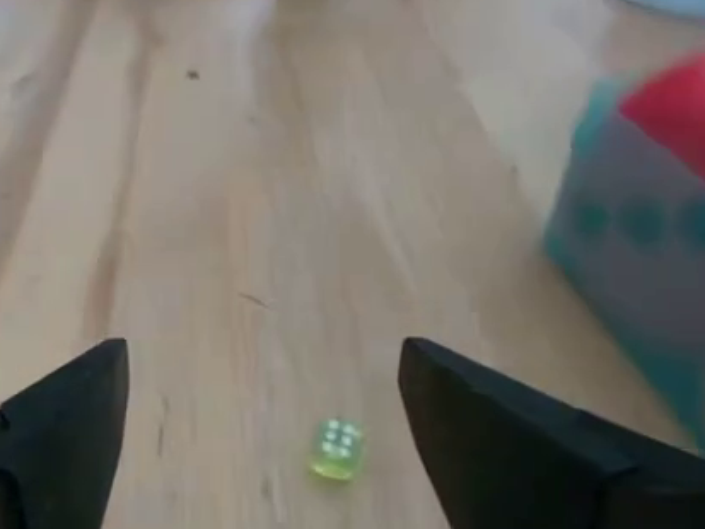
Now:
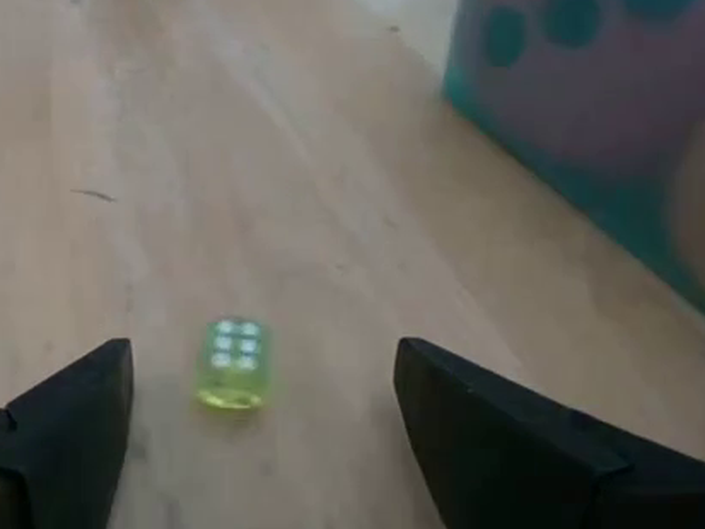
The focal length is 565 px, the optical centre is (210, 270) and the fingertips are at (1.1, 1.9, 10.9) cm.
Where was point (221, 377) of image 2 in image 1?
[327, 459]
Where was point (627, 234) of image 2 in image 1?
[673, 399]
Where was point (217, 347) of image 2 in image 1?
[326, 436]
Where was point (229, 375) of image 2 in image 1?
[333, 459]
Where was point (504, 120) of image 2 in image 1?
[586, 283]
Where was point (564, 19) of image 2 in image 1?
[637, 224]
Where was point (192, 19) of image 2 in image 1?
[339, 147]
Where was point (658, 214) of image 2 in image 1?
[695, 392]
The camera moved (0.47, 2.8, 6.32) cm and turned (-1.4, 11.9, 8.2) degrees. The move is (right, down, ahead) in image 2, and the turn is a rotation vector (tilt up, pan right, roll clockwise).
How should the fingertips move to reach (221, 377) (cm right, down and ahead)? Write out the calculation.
Match in image 1: (327, 459)
Lens distortion: small
Corrected for the turn = (327, 459) rotated by (1.4, -11.9, -8.2) degrees = (232, 430)
Shift in y = 430 − 377 = 53 px
Pixels from centre = 430 − 270 = 160 px
Depth = (focal length × move down − pixels from centre × move ahead) ÷ shift = (565 × 2.8 − 160 × 6.32) ÷ 53 = (1582 − 1011.2) ÷ 53 = 570.8 ÷ 53 = 10.8 cm
Right of the camera = (x − centre x) × depth ÷ focal length = (221 − 210) × 10.8 ÷ 565 = 0.2 cm
Down from the camera = (y − centre y) × depth ÷ focal length = (377 − 270) × 10.8 ÷ 565 = 2.0 cm
From the fingertips = (right, down, depth) − fingertips = (0.2, 2.0, 10.8) − (1.1, 1.9, 10.9) = (-0.9, 0.1, -0.1) cm
Between the fingers? yes
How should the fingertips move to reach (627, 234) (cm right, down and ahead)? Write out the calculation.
Match in image 1: (673, 399)
Lens distortion: small
Corrected for the turn = (673, 399) rotated by (1.4, -11.9, -8.2) degrees = (513, 318)
Shift in x = 513 − 627 = -114 px
Pixels from centre = 513 − 210 = 303 px
Depth = (focal length × move right − pixels from centre × move ahead) ÷ shift = (565 × 0.47 − 303 × 6.32) ÷ (-114) = (265.55 − 1914.96) ÷ (-114) = -1649.41 ÷ (-114) = 14.5 cm
Right of the camera ≈ 10.9 cm
Down from the camera ≈ -0.9 cm
From the fingertips = (right, down, depth) − fingertips = (10.9, -0.9, 14.5) − (1.1, 1.9, 10.9) = (9.8, -2.8, 3.6) cm
Between the fingers? no
